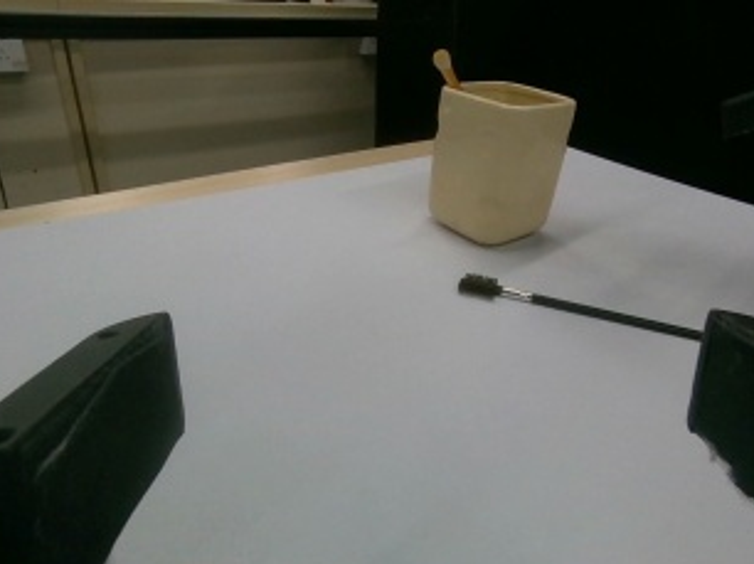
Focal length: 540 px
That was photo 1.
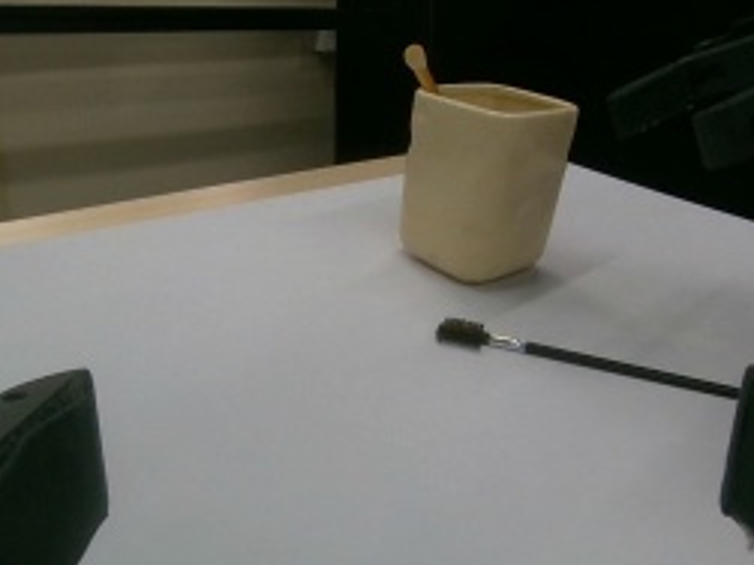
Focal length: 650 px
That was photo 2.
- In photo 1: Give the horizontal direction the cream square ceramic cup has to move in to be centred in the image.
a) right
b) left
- b) left
